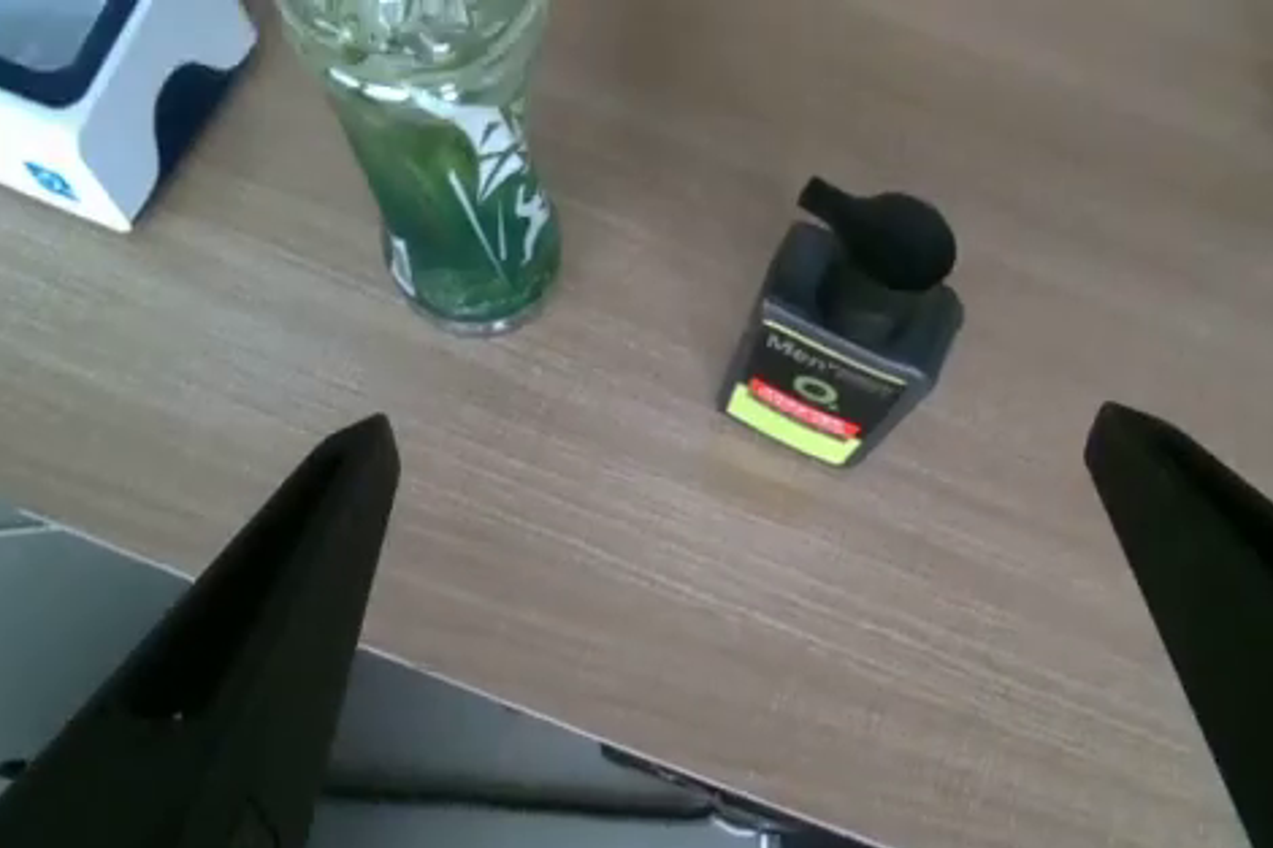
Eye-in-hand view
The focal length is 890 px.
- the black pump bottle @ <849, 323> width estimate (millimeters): 69
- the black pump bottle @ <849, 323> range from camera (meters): 0.298
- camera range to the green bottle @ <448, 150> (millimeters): 265
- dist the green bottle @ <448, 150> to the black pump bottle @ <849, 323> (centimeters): 13.9
